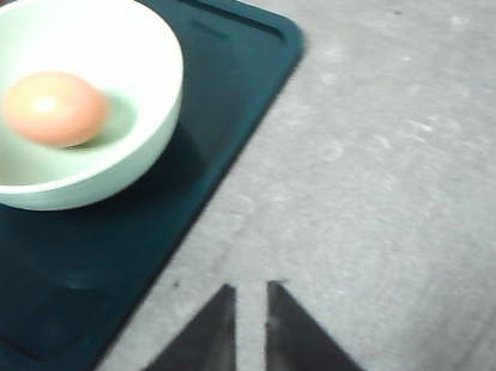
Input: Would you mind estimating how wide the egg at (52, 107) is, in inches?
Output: 2.1 inches
